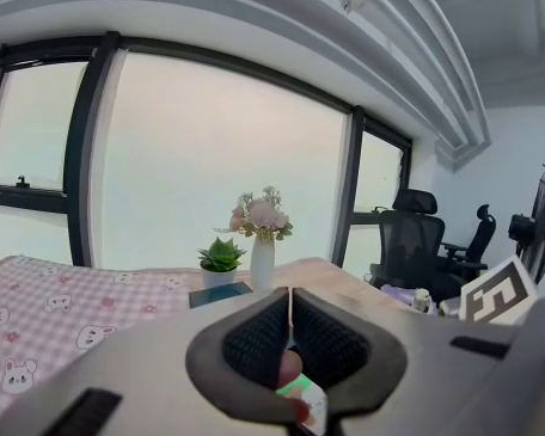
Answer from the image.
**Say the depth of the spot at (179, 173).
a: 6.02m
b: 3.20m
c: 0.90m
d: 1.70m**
c

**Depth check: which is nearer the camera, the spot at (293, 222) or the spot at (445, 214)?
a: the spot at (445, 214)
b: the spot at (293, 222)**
b

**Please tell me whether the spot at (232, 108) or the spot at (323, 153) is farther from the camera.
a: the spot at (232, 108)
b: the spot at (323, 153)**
b

